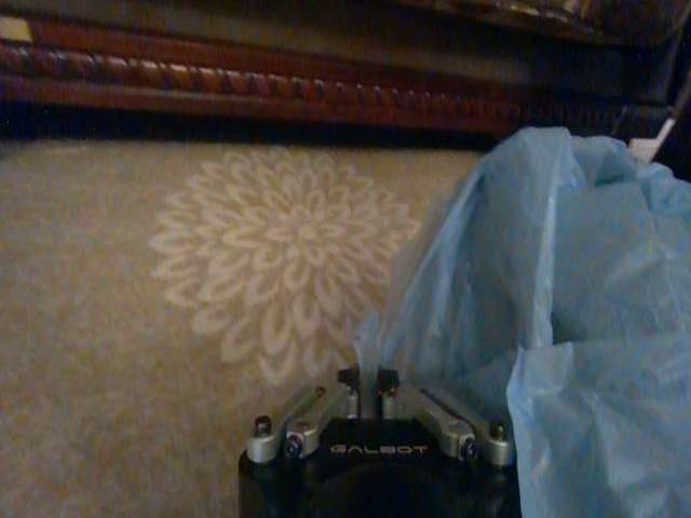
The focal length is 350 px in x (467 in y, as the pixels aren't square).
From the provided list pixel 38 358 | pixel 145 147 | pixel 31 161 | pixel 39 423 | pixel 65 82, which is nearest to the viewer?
pixel 39 423

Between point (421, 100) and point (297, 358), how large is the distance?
0.497 m

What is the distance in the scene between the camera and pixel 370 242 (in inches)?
23.67

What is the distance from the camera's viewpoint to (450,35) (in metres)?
0.688

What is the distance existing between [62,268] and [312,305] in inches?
12.13

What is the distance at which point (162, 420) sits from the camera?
1.122ft

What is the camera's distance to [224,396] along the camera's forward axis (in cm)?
37.1

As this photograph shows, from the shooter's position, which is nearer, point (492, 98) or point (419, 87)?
point (419, 87)

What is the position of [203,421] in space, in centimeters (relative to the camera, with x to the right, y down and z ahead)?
(-14.7, 11.8, 35.0)

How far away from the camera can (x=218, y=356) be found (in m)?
0.399

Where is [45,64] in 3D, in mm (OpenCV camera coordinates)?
(-403, -198, 464)

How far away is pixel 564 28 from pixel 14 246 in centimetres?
93.0

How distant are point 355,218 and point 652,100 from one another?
3.391 feet

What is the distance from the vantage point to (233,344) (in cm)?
41.5

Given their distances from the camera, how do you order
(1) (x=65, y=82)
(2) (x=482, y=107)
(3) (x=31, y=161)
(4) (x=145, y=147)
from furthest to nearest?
(2) (x=482, y=107) > (4) (x=145, y=147) > (3) (x=31, y=161) > (1) (x=65, y=82)

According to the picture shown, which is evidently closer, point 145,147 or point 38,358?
point 38,358

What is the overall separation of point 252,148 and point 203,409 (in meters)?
0.450

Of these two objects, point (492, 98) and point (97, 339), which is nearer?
point (97, 339)

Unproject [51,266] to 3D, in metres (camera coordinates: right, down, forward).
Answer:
(-0.364, 0.002, 0.425)

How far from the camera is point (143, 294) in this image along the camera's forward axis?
0.430 metres

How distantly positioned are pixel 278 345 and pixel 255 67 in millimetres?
356

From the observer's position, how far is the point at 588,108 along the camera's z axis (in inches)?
37.30

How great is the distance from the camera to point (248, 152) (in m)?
0.689
